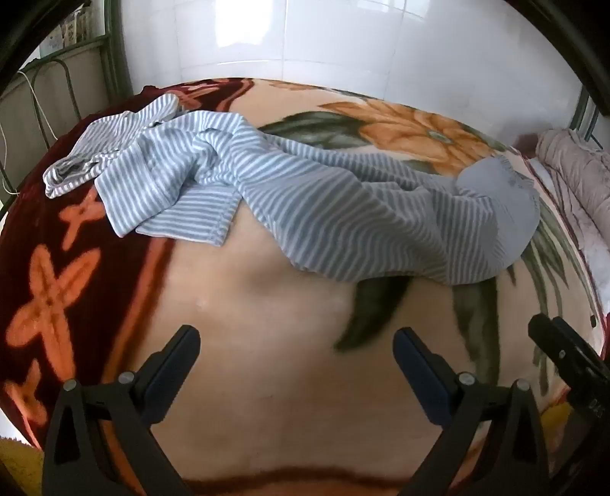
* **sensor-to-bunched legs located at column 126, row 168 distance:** 0.170 metres
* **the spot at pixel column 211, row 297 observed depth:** 0.167 metres
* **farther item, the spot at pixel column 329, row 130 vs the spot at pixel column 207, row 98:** The spot at pixel column 207, row 98
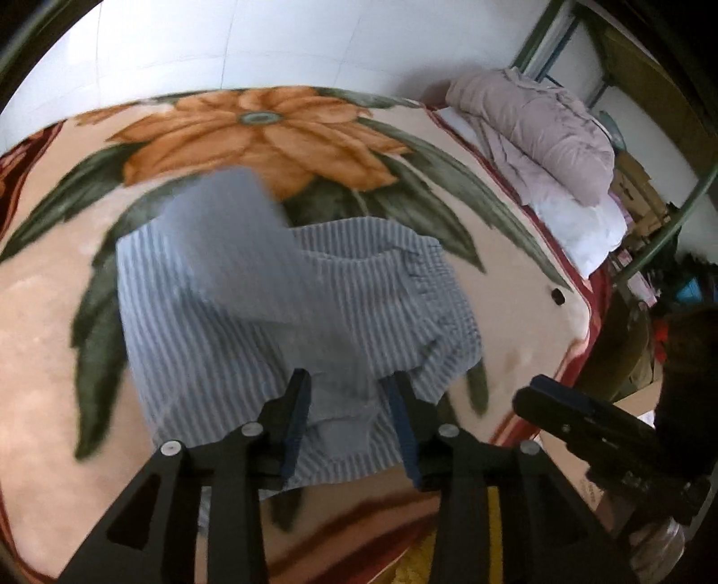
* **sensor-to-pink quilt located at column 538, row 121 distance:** 0.437 metres
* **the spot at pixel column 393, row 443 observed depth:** 0.164 metres
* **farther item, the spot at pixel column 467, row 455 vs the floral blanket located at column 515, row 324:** The floral blanket located at column 515, row 324
